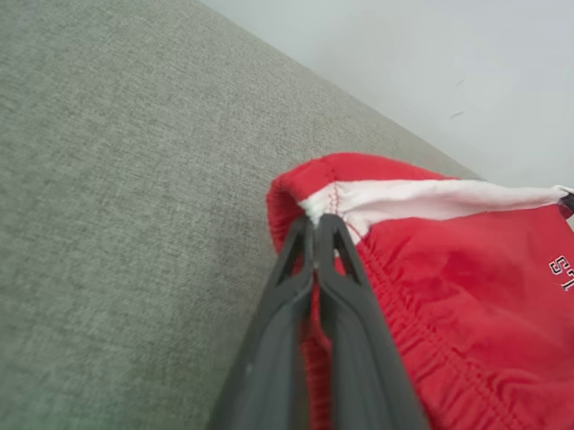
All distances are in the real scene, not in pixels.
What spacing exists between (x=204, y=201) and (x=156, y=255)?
0.029 meters

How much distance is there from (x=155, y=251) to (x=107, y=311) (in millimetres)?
22

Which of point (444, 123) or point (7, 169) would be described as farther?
point (444, 123)

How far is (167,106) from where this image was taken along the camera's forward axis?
15.6 cm

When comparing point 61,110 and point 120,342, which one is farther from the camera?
point 61,110

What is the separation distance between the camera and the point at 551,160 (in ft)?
1.790

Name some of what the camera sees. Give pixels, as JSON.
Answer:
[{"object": "garment", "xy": [483, 311]}]

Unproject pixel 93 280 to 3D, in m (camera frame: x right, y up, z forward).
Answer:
(-0.049, -0.017, 0.099)

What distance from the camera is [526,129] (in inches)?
20.22

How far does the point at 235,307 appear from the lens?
0.117 meters

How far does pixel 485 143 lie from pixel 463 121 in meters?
0.054

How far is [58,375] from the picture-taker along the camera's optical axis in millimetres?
83

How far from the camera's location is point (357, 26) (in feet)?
1.407

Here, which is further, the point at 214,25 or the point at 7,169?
the point at 214,25

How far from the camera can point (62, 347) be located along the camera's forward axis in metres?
0.087

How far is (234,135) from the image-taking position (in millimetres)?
170

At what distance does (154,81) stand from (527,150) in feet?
1.821

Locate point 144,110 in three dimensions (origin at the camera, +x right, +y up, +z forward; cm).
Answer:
(-5.4, 3.9, 14.7)
